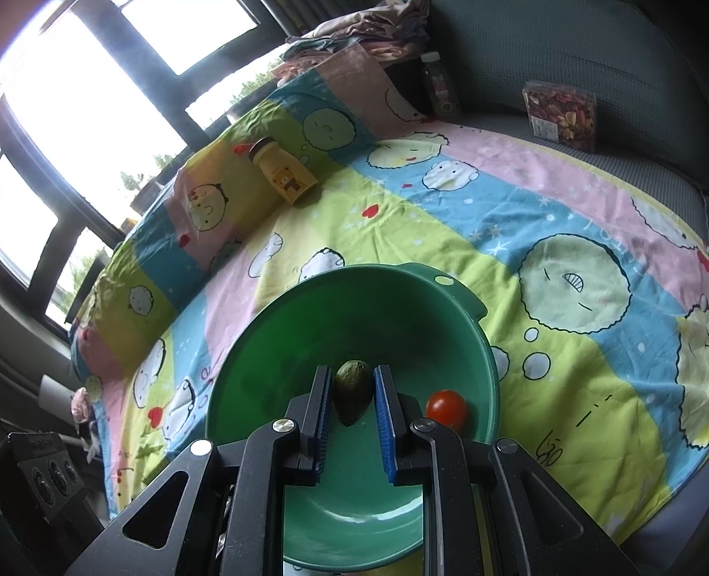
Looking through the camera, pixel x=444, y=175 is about 13.3 in away.
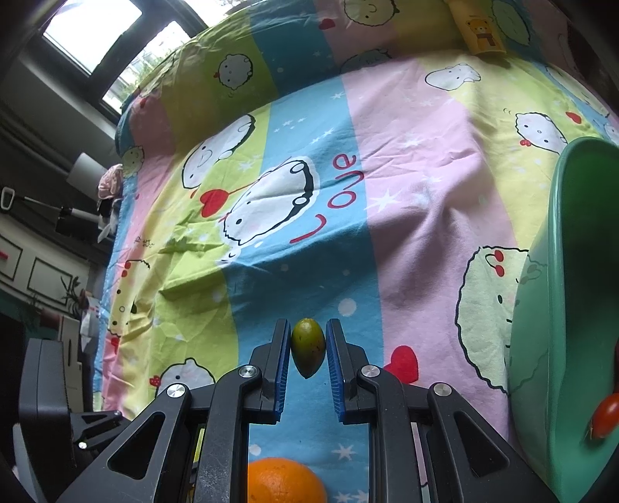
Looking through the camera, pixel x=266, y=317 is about 7.0 in away.
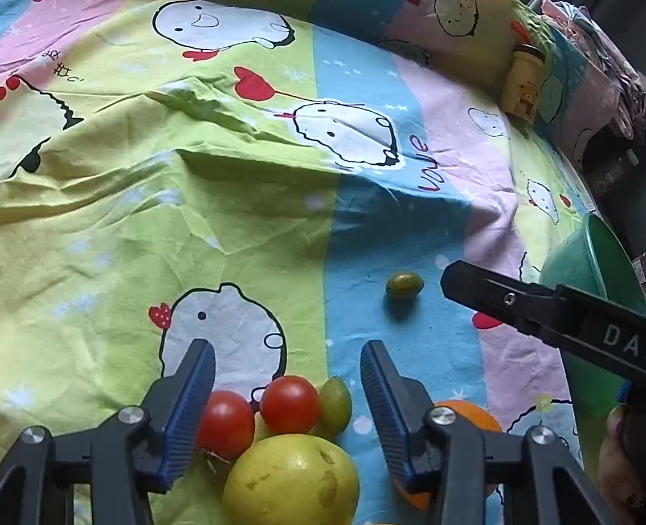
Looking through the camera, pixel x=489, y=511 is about 6.5 in away.
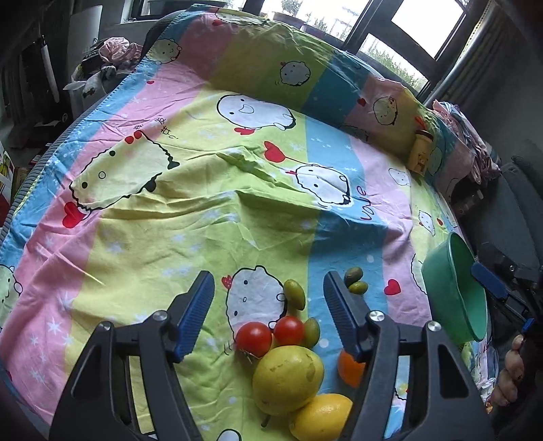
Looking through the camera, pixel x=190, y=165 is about 8.8 in away.
